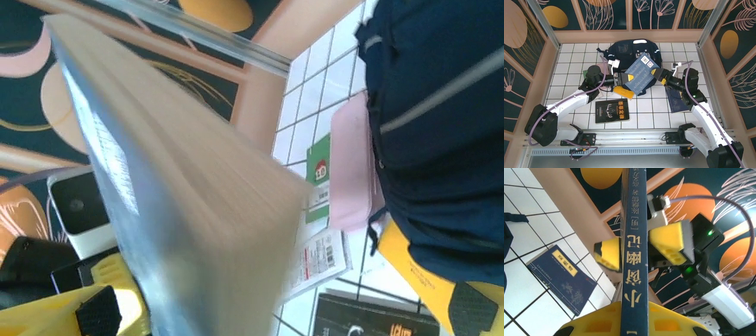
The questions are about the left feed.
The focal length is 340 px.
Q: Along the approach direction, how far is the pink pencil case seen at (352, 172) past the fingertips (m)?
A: 0.361 meters
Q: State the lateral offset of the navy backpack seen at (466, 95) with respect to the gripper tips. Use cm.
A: Right: 14.6 centimeters
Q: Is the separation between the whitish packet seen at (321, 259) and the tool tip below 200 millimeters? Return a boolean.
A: False
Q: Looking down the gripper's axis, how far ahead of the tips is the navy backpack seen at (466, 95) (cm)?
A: 19.8 centimeters
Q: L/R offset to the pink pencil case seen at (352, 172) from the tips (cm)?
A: Right: 10.3 centimeters
